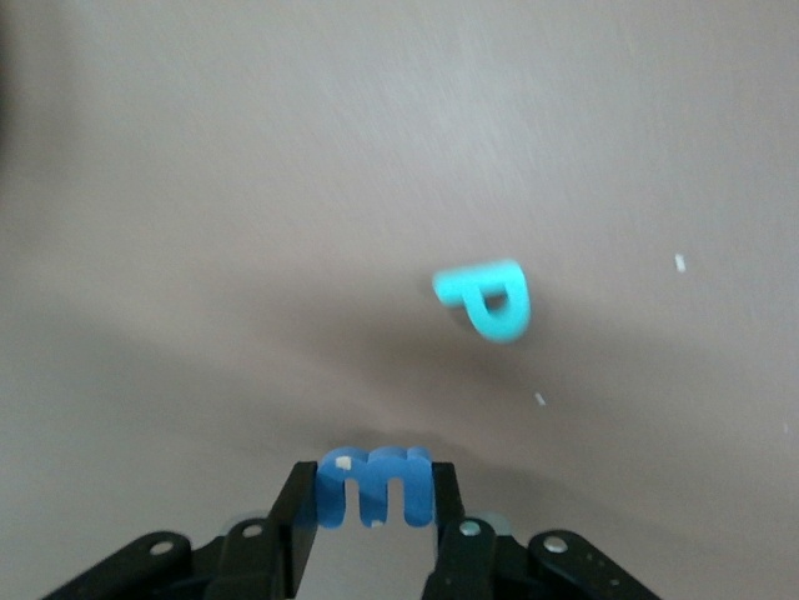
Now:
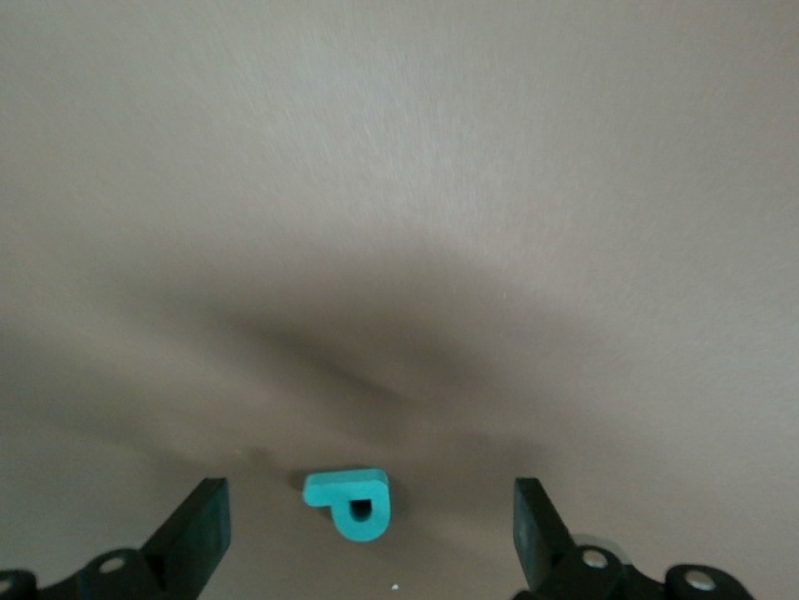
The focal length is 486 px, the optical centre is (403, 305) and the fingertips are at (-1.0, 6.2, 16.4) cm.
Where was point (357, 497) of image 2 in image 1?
[491, 287]
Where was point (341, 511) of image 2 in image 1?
[476, 306]
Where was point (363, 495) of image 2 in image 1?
[497, 283]
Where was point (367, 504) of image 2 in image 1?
[503, 295]
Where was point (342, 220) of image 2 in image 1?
out of view
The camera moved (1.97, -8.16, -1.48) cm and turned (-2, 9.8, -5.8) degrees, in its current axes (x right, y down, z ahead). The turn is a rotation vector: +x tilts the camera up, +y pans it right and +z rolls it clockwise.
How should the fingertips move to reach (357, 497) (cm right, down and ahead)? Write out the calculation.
In image 1: (491, 287)
Lens distortion: small
With the camera's turn undone = (491, 287) rotated by (2, -9.8, 5.8) degrees = (409, 275)
Shift in y = 275 - 497 = -222 px
Pixels from centre = 275 - 305 = -30 px
Depth = (focal length × move down - pixels from centre × move ahead) / shift = (486 × (-8.16) - (-30) × (-1.48)) / (-222) = (-3965.76 - 44.4) / (-222) = -4010.16 / (-222) = 18.1 cm
Right of the camera = (x - centre x) × depth / focal length = (357 - 403) × 18.1 / 486 = -1.7 cm
Down from the camera = (y - centre y) × depth / focal length = (497 - 305) × 18.1 / 486 = 7.2 cm
From the fingertips = (right, down, depth) - fingertips = (-1.7, 7.2, 18.1) - (-1.0, 6.2, 16.4) = (-0.7, 1.0, 1.7) cm
If I closed now, would that point be between the fingertips? no
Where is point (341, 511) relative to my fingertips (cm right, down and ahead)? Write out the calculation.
In image 1: (476, 306)
Lens distortion: small
With the camera's turn undone = (476, 306) rotated by (2, -9.8, 5.8) degrees = (393, 292)
Shift in y = 292 - 511 = -219 px
Pixels from centre = 292 - 305 = -13 px
Depth = (focal length × move down - pixels from centre × move ahead) / shift = (486 × (-8.16) - (-13) × (-1.48)) / (-219) = (-3965.76 - 19.24) / (-219) = -3985 / (-219) = 18.2 cm
Right of the camera = (x - centre x) × depth / focal length = (341 - 403) × 18.2 / 486 = -2.3 cm
Down from the camera = (y - centre y) × depth / focal length = (511 - 305) × 18.2 / 486 = 7.7 cm
From the fingertips = (right, down, depth) - fingertips = (-2.3, 7.7, 18.2) - (-1.0, 6.2, 16.4) = (-1.3, 1.5, 1.8) cm
If I closed now, would that point be between the fingertips? no
